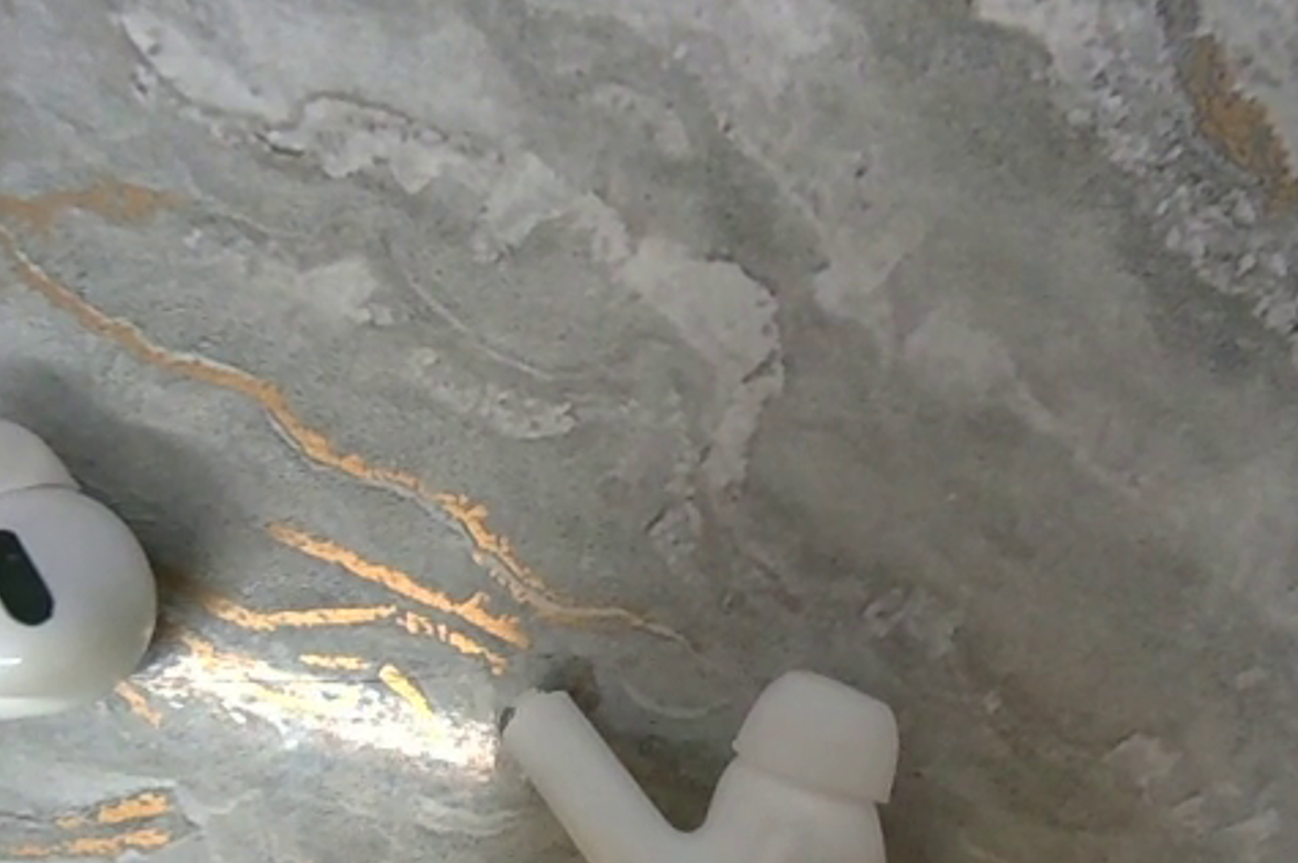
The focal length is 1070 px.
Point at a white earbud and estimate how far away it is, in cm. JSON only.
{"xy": [42, 583], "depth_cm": 7.4}
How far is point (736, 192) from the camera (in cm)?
7.8
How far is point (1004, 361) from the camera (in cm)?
8.0
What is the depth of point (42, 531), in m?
0.076
